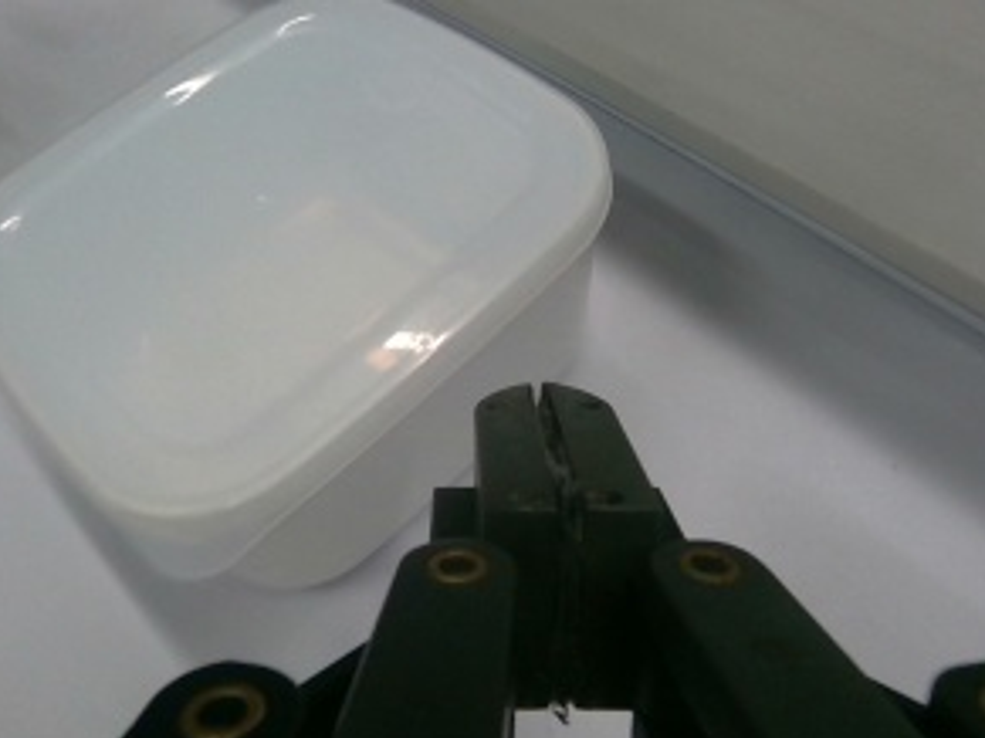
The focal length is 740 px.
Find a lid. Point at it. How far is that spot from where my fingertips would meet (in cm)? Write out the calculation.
Where the fingertips would meet: at (534, 448), depth ≈ 11.2 cm
Lid: at (269, 282), depth ≈ 14.4 cm
Ahead = object depth - fingertip depth = 14.4 - 11.2 = 3.2 cm
Right of the fingertips ≈ -4.9 cm
Down from the fingertips ≈ -3.1 cm
Total distance = √(ahead² + right² + down²) = √(3.2² + (-4.9)² + (-3.1)²) = 6.6 cm
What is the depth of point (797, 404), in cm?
19.0
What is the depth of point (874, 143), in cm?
20.8
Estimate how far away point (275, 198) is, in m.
0.155
